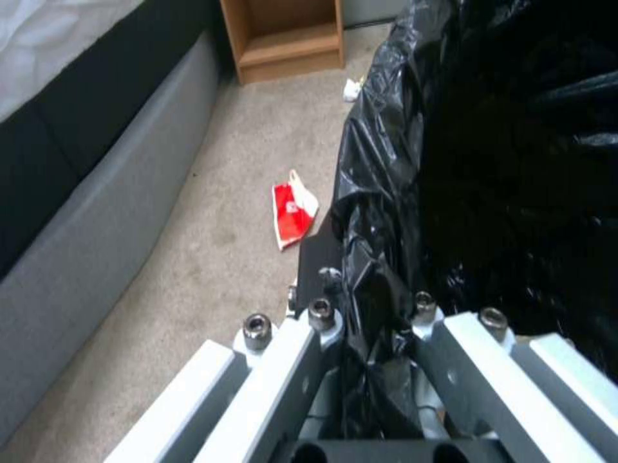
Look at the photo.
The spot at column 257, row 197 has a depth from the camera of 0.765 m.
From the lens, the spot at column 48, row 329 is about 0.525 m away.
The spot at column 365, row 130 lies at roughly 0.123 m from the camera.
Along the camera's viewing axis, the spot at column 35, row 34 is 0.446 m out.
